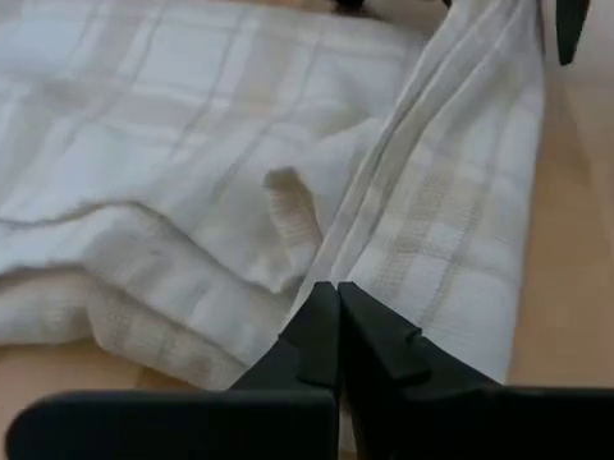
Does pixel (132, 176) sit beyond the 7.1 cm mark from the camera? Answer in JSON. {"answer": true}
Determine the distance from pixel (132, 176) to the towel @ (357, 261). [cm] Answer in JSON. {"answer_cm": 8.7}
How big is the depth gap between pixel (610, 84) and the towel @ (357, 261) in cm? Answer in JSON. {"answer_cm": 7.6}
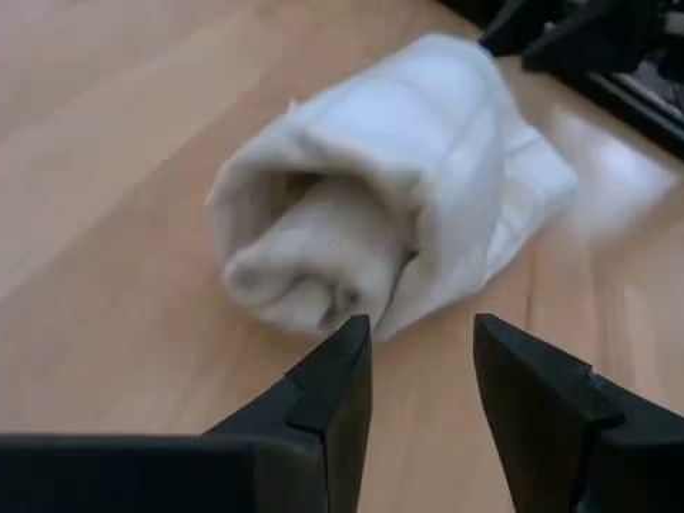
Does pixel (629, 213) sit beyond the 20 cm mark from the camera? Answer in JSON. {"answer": true}
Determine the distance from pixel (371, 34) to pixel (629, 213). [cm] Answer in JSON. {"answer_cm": 26.9}
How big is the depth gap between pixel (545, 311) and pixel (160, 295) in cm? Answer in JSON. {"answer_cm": 8.0}
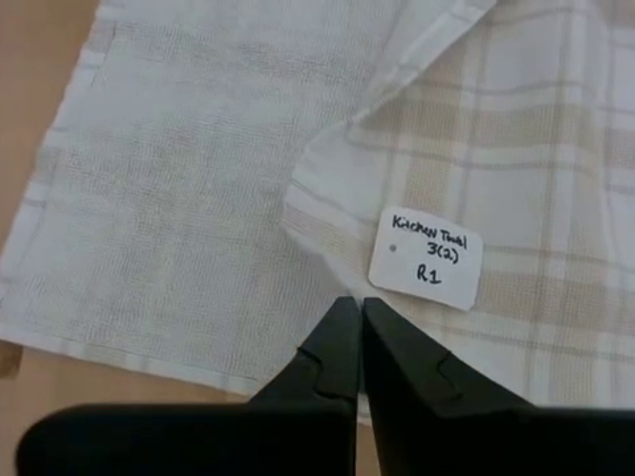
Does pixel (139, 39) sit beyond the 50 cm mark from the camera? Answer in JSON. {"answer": false}
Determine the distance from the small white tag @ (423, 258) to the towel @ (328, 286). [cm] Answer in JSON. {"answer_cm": 4.3}
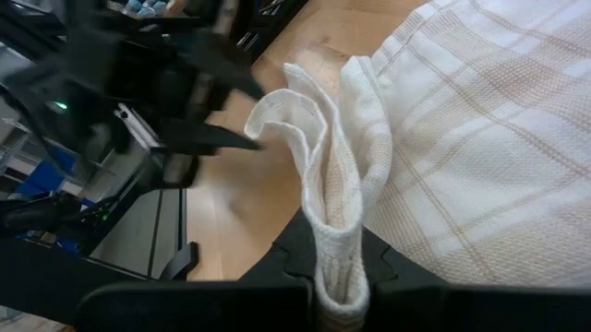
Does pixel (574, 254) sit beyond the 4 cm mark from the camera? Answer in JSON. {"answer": true}
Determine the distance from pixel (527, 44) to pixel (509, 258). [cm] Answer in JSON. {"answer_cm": 8.8}
